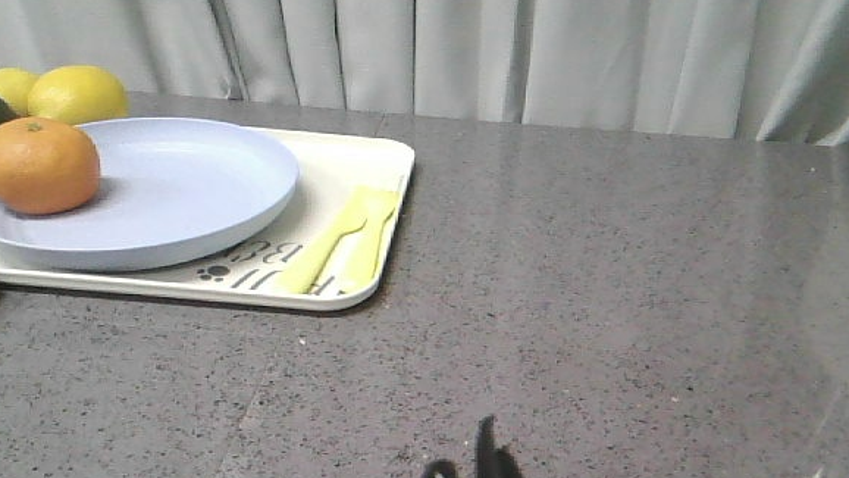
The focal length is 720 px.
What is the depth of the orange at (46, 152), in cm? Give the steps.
Physical size ≈ 6.5 cm
Edges: (46, 118), (46, 213)
Size in the image = 213 - 118 = 95 px
Distance = focal length · physical size / size in the image = 720 · 6.5 / 95 = 49.3 cm
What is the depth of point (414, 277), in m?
0.486
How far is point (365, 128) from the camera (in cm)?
71.3
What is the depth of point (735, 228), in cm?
57.6
